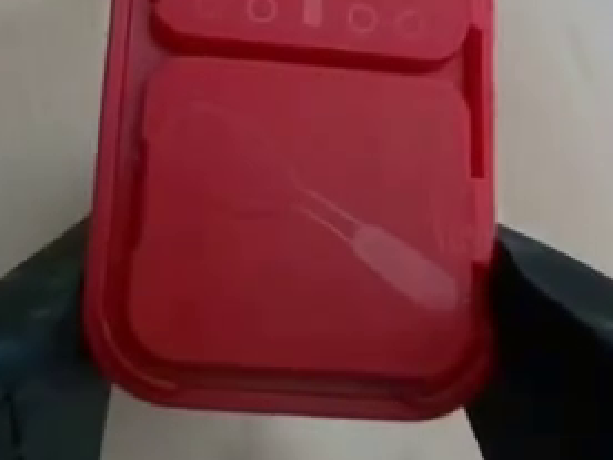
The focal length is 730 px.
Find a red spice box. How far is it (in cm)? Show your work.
Pixel: (298, 138)
Edges: (101, 128), (491, 154)
Size in pixels = √((491 - 101)² + (154 - 128)²) = 391 px
Physical size ≈ 4.5 cm
Depth = focal length · physical size / size in pixels = 730 · 4.5 / 391 = 8.4 cm
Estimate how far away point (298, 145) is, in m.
0.080
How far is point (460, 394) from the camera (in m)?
0.079
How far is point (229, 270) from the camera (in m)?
0.077
